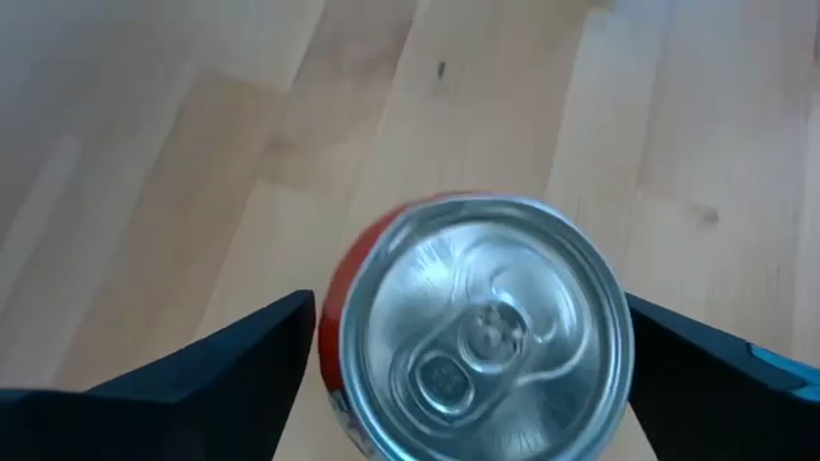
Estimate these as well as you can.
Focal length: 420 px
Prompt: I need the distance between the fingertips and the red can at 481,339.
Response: Around 2 cm.

